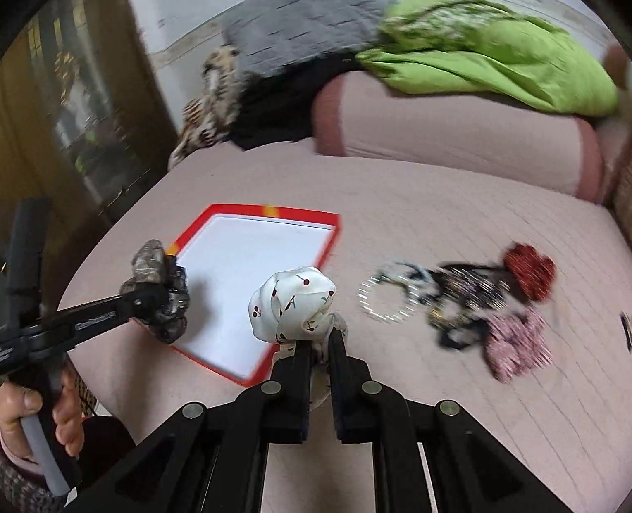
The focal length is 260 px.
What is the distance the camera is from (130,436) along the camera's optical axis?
0.641 feet

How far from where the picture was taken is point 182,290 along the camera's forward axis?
0.220 metres

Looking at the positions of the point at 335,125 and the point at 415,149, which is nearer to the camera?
the point at 415,149

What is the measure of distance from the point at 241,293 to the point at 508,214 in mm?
456

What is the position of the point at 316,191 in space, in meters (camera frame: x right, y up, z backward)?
(0.001, 0.128, -0.487)

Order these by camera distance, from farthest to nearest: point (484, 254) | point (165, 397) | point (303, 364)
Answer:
point (484, 254) → point (165, 397) → point (303, 364)

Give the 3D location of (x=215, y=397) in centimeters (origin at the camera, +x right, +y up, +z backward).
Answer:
(-10.9, -15.0, -22.7)

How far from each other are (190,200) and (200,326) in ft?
1.315

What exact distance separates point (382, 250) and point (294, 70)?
2.067 feet

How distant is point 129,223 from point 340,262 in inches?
25.42

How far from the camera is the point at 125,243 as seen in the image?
1.691 feet

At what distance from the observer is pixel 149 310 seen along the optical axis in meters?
0.177

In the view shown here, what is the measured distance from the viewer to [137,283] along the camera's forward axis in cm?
18.4

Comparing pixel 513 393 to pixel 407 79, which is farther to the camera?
pixel 407 79

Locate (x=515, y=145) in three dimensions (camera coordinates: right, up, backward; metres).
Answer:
(0.443, 0.257, -0.398)

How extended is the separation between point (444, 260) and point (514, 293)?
0.362 ft

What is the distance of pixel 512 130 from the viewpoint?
0.386 metres

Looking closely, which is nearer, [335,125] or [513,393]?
[513,393]

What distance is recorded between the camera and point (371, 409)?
0.221ft

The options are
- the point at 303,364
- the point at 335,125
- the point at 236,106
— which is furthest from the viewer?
the point at 236,106

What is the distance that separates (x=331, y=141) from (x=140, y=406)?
0.675m

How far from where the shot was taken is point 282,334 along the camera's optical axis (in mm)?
116

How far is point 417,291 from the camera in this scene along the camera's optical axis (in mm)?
289
